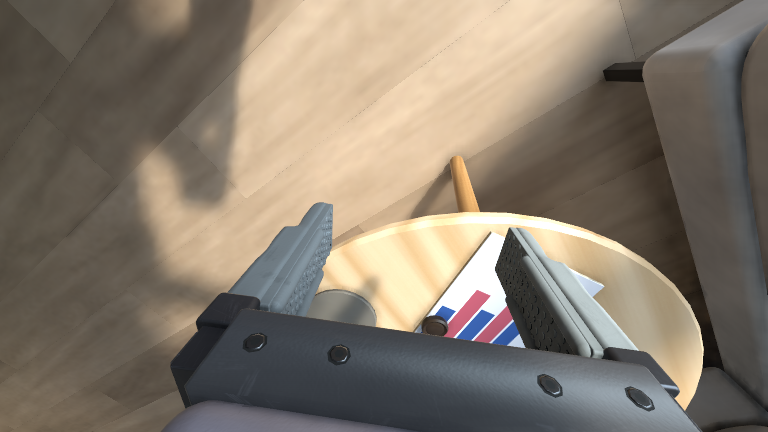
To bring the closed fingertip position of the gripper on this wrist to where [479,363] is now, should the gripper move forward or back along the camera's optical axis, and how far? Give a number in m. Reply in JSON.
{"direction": "back", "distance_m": 0.093}

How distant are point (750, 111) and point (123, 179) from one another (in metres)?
1.21

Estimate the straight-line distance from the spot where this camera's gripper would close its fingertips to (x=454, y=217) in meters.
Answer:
0.14

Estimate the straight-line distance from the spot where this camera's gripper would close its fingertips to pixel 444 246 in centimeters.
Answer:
14.7

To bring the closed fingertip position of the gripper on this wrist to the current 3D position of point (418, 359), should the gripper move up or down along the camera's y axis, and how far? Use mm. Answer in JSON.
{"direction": "down", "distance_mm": 18}

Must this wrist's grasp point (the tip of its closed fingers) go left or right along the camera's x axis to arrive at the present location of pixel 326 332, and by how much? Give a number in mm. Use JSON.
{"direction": "left", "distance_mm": 31}

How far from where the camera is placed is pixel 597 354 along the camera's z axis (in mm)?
78

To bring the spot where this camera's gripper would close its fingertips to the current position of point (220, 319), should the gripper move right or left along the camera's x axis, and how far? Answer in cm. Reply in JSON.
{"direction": "left", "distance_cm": 6.0}

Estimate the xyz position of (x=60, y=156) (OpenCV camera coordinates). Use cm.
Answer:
(-85.8, -15.8, 73.4)

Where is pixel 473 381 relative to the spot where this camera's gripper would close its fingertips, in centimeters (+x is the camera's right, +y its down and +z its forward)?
(0.0, 2.1, -9.7)

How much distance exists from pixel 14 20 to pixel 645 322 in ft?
4.11

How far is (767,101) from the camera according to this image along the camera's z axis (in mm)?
295

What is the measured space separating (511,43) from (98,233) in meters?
1.22

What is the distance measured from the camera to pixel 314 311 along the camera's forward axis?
0.34m

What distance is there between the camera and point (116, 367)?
1158 millimetres

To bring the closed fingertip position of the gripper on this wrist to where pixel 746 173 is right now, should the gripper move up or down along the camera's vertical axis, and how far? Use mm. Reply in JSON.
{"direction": "up", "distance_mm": 67}

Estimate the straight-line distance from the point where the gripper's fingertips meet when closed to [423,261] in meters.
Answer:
0.16

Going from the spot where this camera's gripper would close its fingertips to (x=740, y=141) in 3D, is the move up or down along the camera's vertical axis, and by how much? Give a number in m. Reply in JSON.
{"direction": "up", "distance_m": 0.105}

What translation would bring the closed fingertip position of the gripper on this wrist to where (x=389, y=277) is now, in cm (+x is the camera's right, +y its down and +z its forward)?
(-1.1, 5.8, 16.2)

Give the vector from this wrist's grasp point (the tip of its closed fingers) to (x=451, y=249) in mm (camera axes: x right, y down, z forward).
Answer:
(53, 23, 139)
